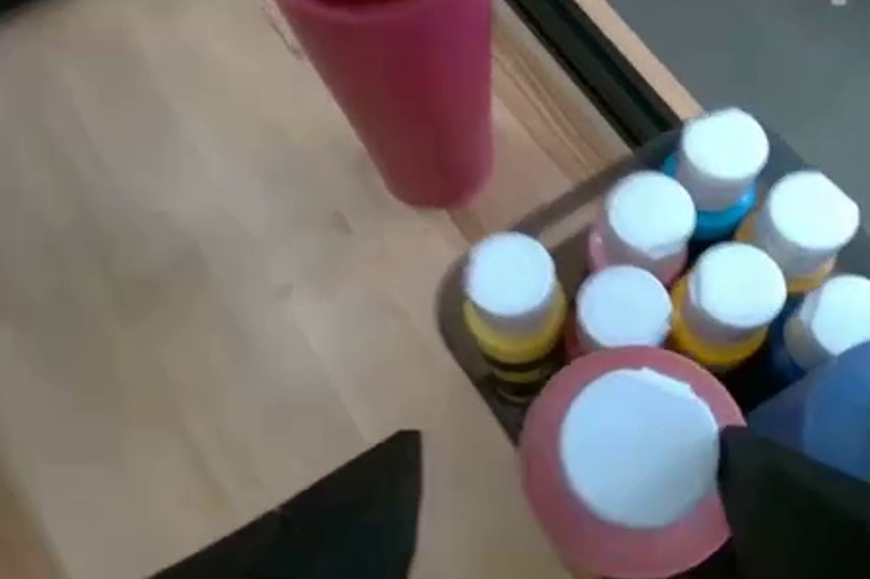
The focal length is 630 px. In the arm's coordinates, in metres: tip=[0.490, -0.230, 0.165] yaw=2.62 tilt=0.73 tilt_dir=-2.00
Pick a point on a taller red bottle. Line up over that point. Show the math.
Taller red bottle: at (635, 459)
Where the gripper would land: (582, 452)
Offset right in the image ≈ 0.009 m
Offset up in the image ≈ -0.002 m
Image right, in the arm's axes = (cos(yaw), sin(yaw)) = (cos(2.62), sin(2.62)) = (-0.867, 0.498)
Image up, in the arm's axes = (-sin(yaw), cos(yaw)) = (-0.498, -0.867)
Move = offset right × image right + offset up × image up = 0.009 × (-0.867, 0.498) + (-0.002) × (-0.498, -0.867) = (-0.007, 0.006) m
New position = tip + move = (0.490, -0.230) + (-0.007, 0.006) = (0.483, -0.224) m
Distance to move = √((-0.007)² + 0.006²) = 0.009 m
Lined up before moving (within 0.02 m)? 0.009 < 0.02, so yes
